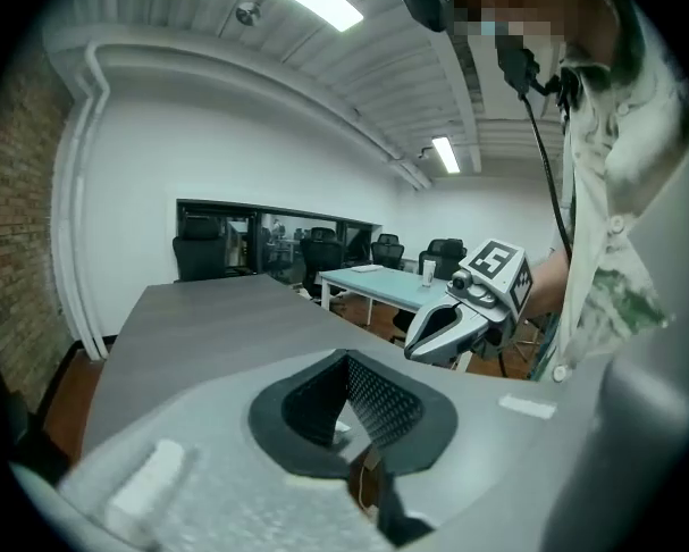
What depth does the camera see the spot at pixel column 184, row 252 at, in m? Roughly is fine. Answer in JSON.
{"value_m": 1.16}
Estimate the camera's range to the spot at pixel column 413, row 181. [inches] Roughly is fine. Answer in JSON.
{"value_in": 124}
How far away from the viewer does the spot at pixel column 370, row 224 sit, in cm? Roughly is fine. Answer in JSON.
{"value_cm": 337}
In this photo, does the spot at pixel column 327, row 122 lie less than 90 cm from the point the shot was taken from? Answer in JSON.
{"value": false}
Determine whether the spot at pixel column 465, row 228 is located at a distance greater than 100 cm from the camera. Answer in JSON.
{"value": true}
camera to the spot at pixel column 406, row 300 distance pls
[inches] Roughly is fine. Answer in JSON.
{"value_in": 36}
